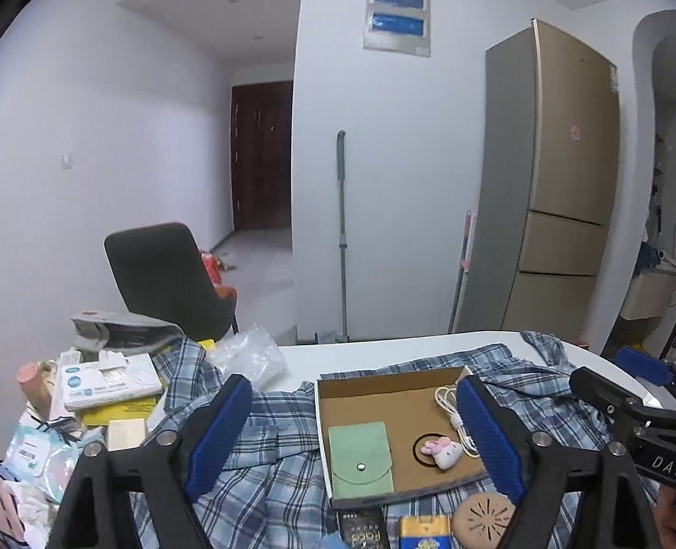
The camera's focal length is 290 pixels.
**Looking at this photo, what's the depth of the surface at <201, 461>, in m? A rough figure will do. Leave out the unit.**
0.07

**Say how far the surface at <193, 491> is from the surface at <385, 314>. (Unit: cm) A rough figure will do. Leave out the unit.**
159

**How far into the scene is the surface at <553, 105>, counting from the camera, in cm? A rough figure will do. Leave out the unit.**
73

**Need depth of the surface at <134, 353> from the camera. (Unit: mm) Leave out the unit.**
398

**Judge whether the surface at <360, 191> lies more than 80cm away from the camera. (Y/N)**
Y

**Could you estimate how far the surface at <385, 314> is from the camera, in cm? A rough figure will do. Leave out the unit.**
160

